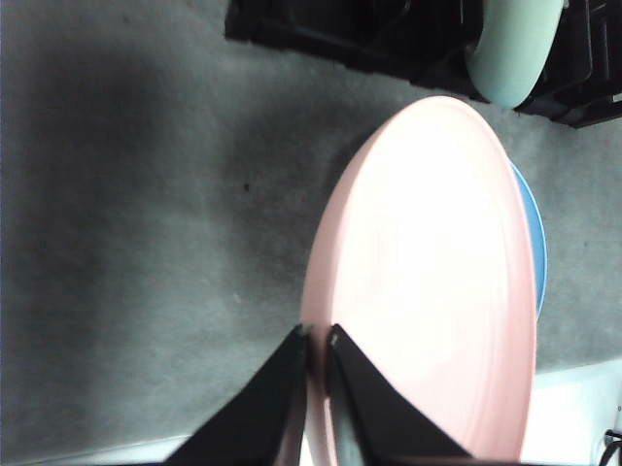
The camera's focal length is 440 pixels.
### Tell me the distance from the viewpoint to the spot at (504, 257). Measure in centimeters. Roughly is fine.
I'd estimate 25 cm.

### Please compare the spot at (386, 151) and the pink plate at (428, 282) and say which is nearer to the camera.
The spot at (386, 151), by the look of it.

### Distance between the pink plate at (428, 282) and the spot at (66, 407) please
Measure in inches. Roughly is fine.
Estimated: 8 in.

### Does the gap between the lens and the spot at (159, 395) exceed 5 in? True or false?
True

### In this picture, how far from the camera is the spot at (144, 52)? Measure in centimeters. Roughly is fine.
That's 27 cm.

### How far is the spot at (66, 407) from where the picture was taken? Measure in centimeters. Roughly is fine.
The spot at (66, 407) sits about 24 cm away.

